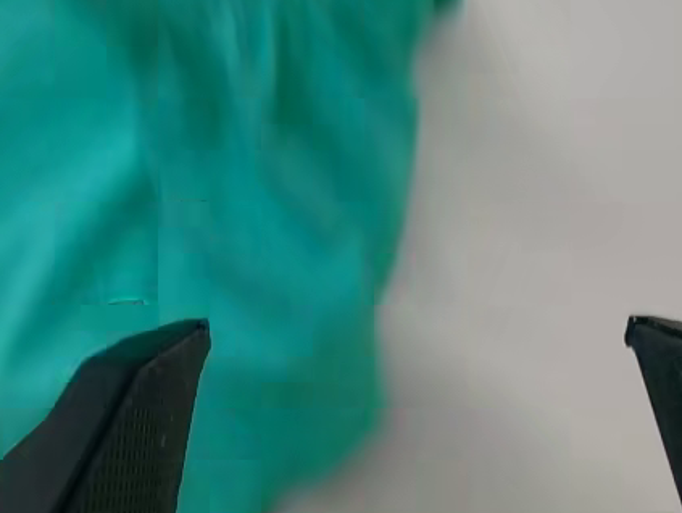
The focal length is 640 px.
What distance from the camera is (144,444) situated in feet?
0.245

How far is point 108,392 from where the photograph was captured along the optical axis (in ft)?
0.230

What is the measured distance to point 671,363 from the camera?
9.0 centimetres

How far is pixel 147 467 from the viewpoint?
0.076 metres

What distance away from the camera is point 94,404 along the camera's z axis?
0.069 metres
